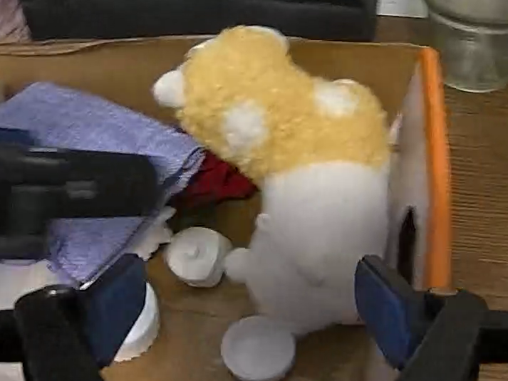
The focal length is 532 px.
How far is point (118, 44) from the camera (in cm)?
28.3
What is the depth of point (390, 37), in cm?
37.9
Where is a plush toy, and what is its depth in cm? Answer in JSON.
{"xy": [294, 154], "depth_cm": 21.6}
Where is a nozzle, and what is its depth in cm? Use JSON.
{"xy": [198, 257], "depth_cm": 23.9}
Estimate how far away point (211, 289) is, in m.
0.236
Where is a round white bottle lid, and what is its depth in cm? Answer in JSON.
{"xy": [258, 351], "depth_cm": 20.2}
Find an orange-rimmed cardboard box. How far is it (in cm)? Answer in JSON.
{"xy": [437, 139], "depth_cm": 19.5}
